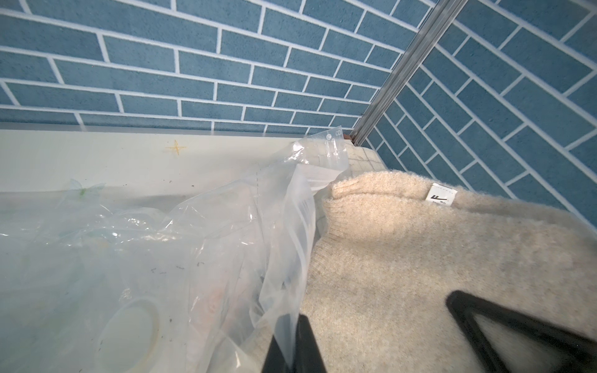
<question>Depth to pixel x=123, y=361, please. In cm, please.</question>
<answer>21.3</answer>
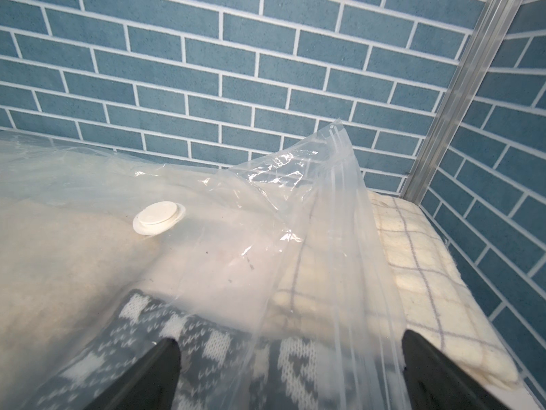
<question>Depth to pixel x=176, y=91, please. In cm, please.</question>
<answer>44.3</answer>
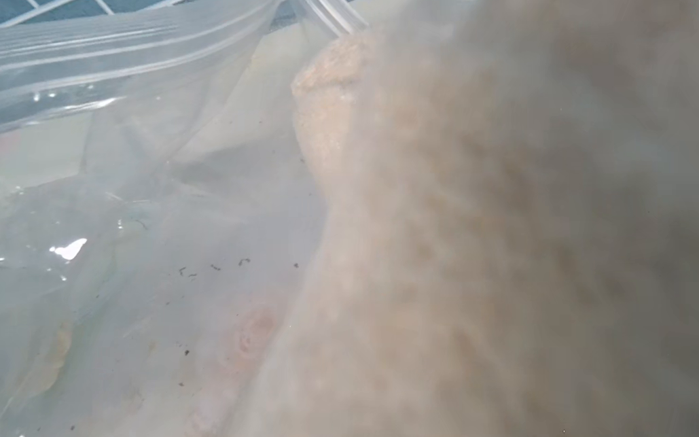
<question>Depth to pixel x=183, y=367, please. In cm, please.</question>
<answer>28.9</answer>
